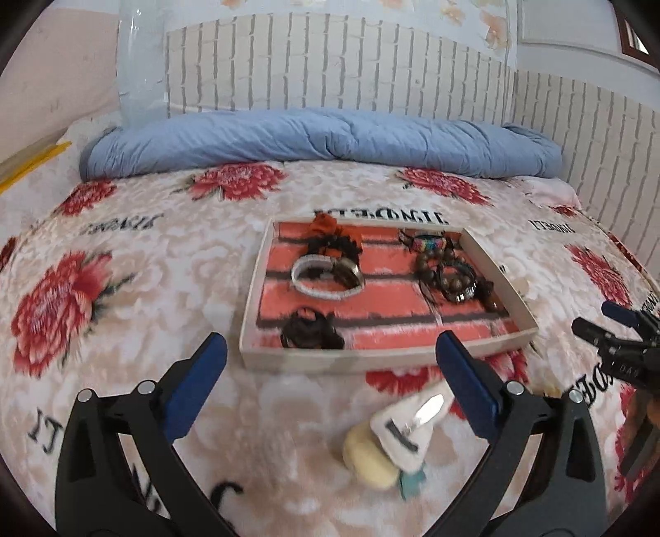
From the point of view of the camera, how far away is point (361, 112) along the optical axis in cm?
80.3

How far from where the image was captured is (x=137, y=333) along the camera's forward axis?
0.21 metres

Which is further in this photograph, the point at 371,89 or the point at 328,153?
the point at 371,89

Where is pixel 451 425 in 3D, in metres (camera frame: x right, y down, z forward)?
(0.108, 0.144, 0.174)

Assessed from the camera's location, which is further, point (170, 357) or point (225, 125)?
point (225, 125)

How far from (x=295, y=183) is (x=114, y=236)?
419 millimetres

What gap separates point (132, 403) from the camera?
0.05 m

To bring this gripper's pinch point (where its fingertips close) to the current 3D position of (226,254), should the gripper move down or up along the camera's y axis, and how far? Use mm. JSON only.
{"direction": "up", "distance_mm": 47}

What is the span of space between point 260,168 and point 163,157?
12.96 inches

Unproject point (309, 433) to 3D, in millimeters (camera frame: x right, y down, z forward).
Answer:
(-16, 136, 170)

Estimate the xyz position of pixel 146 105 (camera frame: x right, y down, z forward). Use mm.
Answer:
(-854, -736, 781)

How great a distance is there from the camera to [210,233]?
0.38m

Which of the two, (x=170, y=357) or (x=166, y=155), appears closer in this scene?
(x=170, y=357)

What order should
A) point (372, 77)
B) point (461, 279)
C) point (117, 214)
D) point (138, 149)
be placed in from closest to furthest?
point (461, 279)
point (117, 214)
point (138, 149)
point (372, 77)

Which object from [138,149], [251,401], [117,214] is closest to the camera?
[251,401]

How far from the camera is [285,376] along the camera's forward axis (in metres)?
0.21

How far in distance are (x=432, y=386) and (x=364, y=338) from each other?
84 mm

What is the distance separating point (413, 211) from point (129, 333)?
52.0 cm

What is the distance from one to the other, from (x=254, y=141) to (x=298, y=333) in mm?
641

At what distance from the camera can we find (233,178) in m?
0.58

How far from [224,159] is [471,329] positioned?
28.85 inches

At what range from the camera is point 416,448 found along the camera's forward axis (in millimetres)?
136

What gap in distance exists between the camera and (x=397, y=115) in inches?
32.95

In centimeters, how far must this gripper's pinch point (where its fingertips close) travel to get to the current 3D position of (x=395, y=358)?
10.2

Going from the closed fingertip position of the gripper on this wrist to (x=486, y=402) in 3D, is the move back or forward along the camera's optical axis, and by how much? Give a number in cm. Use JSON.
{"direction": "back", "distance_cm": 6.9}

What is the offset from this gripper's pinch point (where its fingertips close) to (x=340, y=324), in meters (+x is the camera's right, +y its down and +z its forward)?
(0.011, 0.029, 0.129)

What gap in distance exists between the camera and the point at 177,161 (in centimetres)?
63.0
